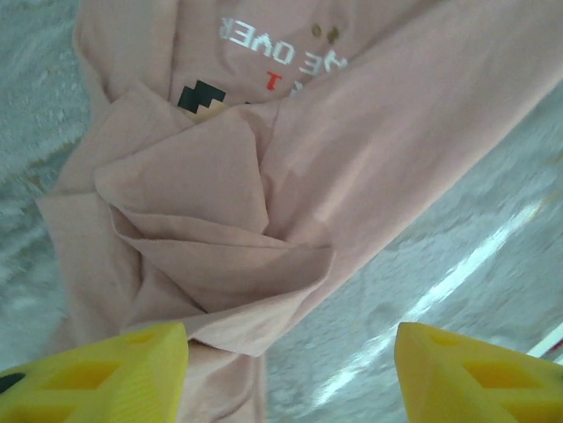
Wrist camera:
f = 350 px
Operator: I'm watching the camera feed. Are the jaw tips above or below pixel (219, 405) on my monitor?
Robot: Above.
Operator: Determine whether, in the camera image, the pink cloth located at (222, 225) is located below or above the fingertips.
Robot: Above.
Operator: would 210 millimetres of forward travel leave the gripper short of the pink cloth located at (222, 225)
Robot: No.
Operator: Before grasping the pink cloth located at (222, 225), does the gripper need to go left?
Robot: Yes.
